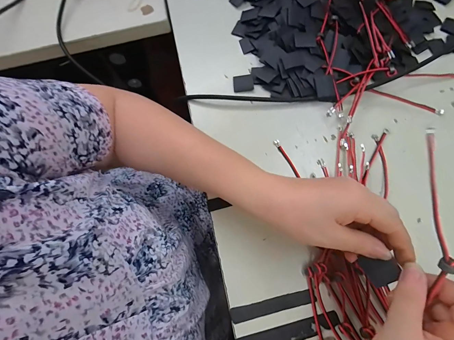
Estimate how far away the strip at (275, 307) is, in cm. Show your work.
Edges: (231, 317), (310, 297)
Physical span ≈ 9.2 cm
Span in pixels = √((310 - 231)² + (317 - 297)²) = 81 px
Focal length ≈ 250 px
Distance from the camera = focal length · physical span / span in pixels = 250 · 9.2 / 81 = 28.4 cm
